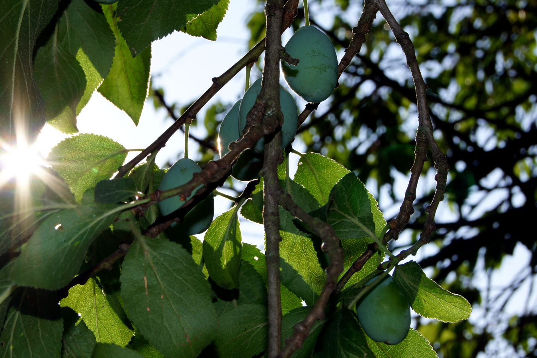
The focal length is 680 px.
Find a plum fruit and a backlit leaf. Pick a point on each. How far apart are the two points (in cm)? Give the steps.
Plum fruit: pixel (311, 64), depth ≈ 37.2 cm
Backlit leaf: pixel (167, 298), depth ≈ 30.4 cm
Gap in the image plane ≈ 13.7 cm
Depth gap = 37.2 - 30.4 = 6.8 cm
Straight-line distance = √(gap in the image plane² + depth gap²) = √(13.7² + 6.8²) = 15.3 cm
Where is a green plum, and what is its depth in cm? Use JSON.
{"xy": [245, 157], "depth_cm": 38.3}
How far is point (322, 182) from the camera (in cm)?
42.2
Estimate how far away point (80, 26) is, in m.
0.42
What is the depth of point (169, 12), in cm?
36.8
